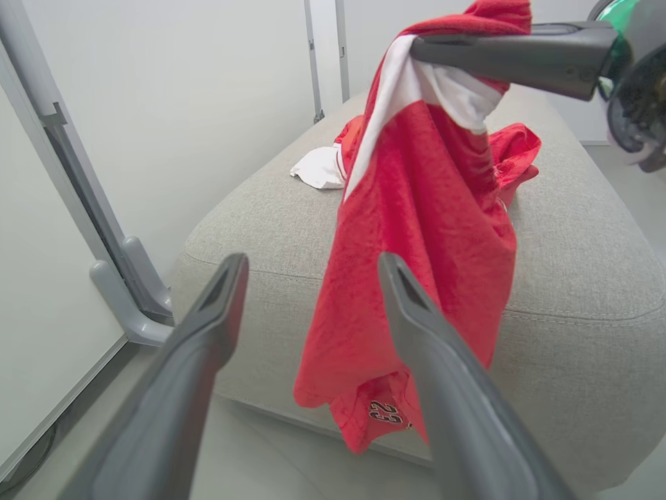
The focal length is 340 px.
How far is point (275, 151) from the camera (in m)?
1.167
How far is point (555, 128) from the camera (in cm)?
55.2
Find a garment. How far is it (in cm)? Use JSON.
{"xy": [436, 178], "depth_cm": 17.0}
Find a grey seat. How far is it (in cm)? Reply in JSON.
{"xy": [592, 349], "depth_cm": 25.4}
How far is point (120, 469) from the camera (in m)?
0.051
